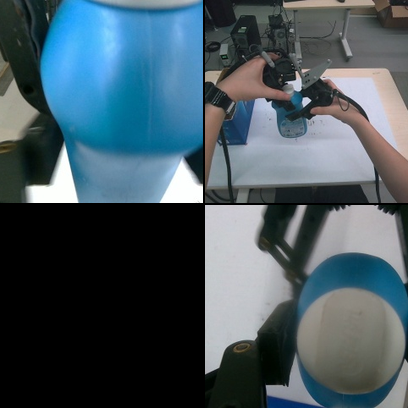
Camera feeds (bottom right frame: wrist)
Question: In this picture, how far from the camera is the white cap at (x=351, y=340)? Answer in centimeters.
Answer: Approx. 6 centimeters.

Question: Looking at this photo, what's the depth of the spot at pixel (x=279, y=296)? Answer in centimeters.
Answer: Approx. 37 centimeters.

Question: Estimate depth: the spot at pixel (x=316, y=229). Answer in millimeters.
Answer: Approx. 97 millimeters.

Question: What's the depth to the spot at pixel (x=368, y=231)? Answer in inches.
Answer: Approx. 13 inches.

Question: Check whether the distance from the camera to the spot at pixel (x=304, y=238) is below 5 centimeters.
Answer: No.

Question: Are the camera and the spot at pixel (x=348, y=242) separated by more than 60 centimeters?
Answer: No.

